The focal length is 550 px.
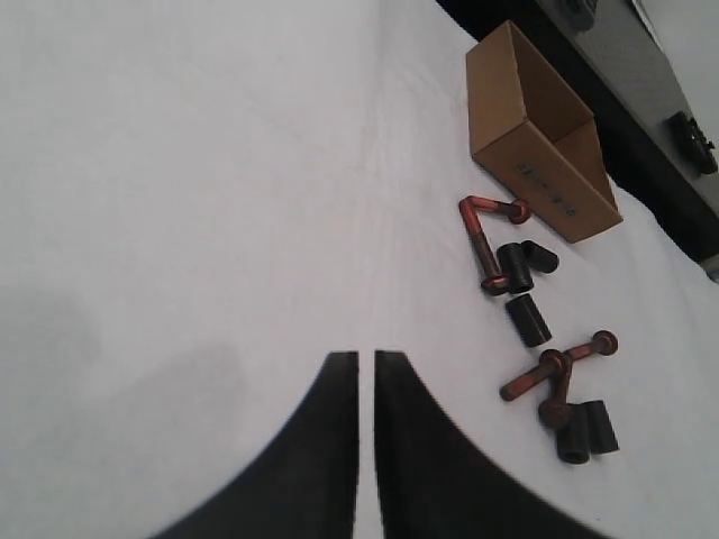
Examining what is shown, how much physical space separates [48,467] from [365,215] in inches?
8.04

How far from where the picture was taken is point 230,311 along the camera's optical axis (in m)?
0.24

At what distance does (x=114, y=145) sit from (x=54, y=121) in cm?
2.3

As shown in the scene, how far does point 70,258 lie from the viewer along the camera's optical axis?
204mm

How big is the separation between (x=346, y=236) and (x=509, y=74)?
0.833ft

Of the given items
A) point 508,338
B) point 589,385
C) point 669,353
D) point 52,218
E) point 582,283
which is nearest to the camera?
point 52,218

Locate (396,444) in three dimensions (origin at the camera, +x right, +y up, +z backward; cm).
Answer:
(0.5, -2.9, -8.2)

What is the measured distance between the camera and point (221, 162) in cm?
26.9

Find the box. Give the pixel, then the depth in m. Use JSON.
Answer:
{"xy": [539, 168], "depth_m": 0.461}

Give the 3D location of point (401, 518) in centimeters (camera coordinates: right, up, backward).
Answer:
(0.5, -3.5, -7.1)

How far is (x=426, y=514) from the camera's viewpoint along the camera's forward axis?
62 millimetres

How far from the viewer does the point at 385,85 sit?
0.41 metres

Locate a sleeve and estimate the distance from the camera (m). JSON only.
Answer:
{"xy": [528, 320], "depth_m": 0.383}

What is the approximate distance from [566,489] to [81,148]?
1.082 ft

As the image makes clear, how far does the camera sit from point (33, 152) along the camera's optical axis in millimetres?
211

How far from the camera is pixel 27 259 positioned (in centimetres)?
19.4

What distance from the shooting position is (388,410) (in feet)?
0.30

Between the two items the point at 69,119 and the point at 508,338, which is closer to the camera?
the point at 69,119

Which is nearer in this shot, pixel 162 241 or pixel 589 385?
pixel 162 241
